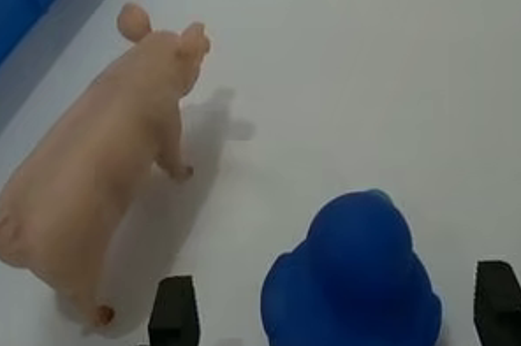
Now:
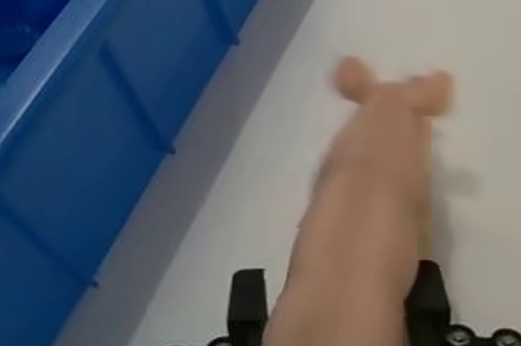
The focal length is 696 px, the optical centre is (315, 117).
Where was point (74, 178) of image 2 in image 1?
out of view
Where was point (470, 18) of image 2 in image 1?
out of view
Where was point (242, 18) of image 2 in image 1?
out of view
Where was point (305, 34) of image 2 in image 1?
[109, 6]
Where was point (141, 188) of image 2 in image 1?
out of view
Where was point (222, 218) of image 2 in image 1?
[14, 149]
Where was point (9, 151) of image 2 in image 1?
out of view
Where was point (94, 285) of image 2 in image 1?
out of view
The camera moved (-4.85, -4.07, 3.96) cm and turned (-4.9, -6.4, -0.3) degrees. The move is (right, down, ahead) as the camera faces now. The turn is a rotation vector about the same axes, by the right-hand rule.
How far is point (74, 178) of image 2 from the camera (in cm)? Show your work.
Match in image 1: out of view, so can't triangulate
Estimated depth ≈ 18.0 cm
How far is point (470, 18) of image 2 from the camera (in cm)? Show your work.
Match in image 1: out of view, so can't triangulate
Estimated depth ≈ 24.1 cm
